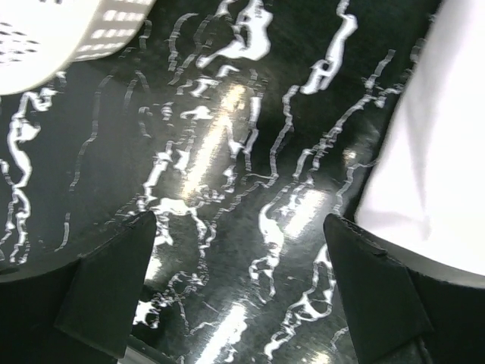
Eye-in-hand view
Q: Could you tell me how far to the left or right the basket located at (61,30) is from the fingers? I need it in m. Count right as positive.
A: -0.075
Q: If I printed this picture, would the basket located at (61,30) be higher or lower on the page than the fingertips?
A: Higher
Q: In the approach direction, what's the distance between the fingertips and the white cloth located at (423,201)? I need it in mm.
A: 42
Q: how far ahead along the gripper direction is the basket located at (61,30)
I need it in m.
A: 0.047
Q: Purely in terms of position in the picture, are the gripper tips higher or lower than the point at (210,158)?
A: Lower
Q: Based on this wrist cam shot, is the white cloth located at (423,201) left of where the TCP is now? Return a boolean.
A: False
